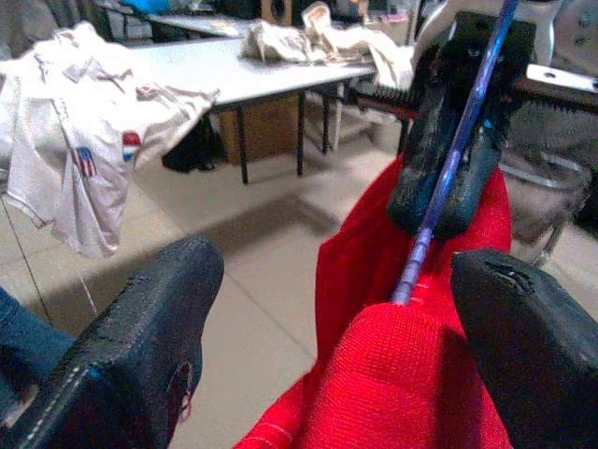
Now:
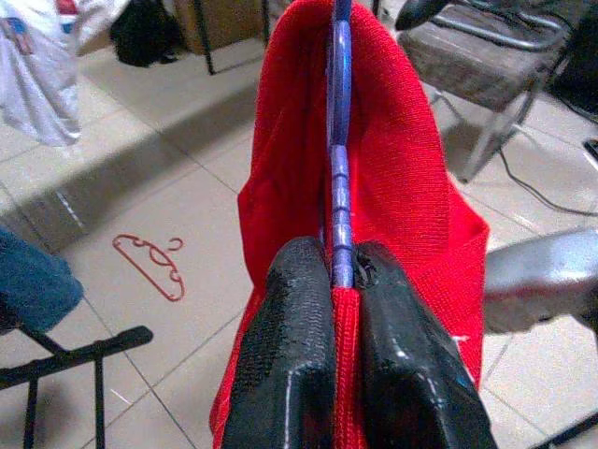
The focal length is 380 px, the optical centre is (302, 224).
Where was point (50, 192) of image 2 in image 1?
[76, 287]
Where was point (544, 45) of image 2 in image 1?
[568, 185]
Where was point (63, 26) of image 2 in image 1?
[124, 155]
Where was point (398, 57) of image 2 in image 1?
moved
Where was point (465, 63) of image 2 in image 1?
hidden
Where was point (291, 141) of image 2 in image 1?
moved
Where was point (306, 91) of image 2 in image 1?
moved
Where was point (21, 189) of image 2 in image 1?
[49, 282]
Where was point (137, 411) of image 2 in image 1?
out of view
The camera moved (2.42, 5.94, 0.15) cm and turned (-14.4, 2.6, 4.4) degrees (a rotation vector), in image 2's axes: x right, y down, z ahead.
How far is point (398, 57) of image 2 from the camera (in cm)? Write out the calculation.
In image 1: it moved, so can't triangulate
Estimated depth ≈ 10.7 cm
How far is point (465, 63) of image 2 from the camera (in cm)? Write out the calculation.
In image 1: hidden, so can't triangulate
Estimated depth ≈ 98.6 cm
